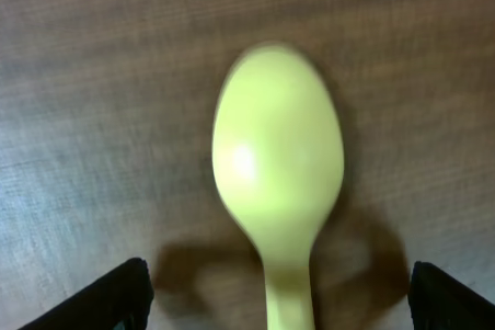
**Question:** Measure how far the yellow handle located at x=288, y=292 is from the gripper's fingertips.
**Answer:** roughly 0.6 cm

